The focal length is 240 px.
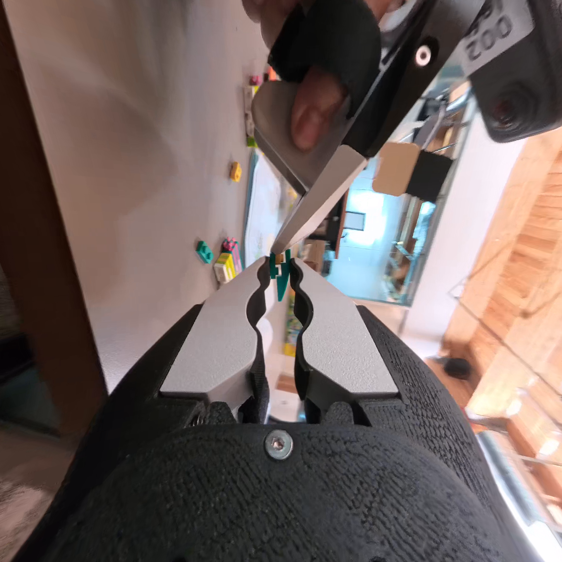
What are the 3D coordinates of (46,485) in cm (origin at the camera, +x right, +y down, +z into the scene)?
(-55.2, 48.1, 55.4)

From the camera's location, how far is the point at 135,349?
109mm

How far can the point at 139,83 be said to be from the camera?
9.0cm

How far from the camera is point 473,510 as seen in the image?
42mm

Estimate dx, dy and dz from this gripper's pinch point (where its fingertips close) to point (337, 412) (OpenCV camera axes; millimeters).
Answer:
(15, 46, -94)

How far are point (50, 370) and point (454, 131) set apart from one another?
4688mm

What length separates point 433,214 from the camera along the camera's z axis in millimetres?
3687

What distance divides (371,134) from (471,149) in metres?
4.394

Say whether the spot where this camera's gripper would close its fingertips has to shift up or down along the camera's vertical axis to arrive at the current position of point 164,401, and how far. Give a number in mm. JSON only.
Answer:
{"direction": "down", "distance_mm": 45}

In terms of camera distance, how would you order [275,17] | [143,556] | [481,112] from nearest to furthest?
[143,556]
[275,17]
[481,112]

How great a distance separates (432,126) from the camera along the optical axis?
1.476 metres

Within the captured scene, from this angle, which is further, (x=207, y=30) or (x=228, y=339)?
(x=207, y=30)

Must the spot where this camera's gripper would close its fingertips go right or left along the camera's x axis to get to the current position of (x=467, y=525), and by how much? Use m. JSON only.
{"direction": "right", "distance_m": 0.032}

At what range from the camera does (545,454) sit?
2561mm

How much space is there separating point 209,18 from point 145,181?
10.3cm

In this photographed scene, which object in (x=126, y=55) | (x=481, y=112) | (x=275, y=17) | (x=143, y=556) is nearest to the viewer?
(x=143, y=556)

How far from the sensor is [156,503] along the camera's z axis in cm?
4.2

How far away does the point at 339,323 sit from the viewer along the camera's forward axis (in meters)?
0.087

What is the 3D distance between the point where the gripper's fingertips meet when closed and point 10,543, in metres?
1.207

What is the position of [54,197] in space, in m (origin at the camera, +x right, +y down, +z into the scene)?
(-0.066, -0.024, 0.068)

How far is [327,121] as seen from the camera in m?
0.105

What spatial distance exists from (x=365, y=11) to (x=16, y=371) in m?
0.959

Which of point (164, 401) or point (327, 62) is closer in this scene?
point (164, 401)

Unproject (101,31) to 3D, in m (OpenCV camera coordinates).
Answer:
(-0.056, -0.078, 0.074)

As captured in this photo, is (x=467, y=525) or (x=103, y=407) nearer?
(x=467, y=525)

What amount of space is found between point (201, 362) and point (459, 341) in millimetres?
5246

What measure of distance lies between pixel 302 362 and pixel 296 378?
0.013m
